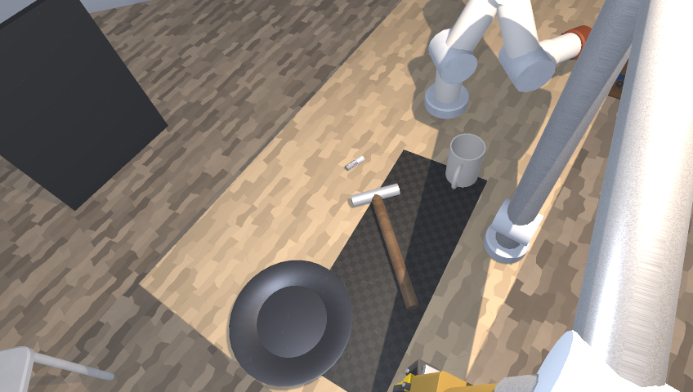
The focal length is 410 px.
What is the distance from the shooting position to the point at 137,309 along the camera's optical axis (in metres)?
1.807

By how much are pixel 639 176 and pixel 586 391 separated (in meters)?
0.138

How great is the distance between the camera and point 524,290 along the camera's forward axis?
1.672 metres

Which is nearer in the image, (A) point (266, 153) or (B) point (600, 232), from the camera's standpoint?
(B) point (600, 232)

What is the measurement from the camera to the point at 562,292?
165.0cm

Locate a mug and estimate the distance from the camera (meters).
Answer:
(462, 167), 0.883 meters

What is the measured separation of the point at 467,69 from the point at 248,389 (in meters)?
1.386

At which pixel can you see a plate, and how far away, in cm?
(290,323), 82.0 cm

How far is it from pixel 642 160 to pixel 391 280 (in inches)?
24.49

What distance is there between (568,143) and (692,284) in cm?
152.9

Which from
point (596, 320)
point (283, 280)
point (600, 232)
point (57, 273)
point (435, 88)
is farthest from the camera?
point (57, 273)

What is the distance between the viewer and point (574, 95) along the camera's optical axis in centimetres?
52.8

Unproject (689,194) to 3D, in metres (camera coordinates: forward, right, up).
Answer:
(0.259, 0.216, 0.001)

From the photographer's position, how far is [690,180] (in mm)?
260

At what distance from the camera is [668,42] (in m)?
0.287

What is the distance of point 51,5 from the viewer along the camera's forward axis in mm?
1645

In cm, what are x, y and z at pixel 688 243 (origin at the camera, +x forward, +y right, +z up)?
(170.0, 141.3, -19.8)

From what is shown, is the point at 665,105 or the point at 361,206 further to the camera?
the point at 361,206

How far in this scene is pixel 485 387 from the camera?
0.324 m

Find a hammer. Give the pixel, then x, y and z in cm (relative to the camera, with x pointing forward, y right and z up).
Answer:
(389, 238), at (87.2, 9.1, -8.9)
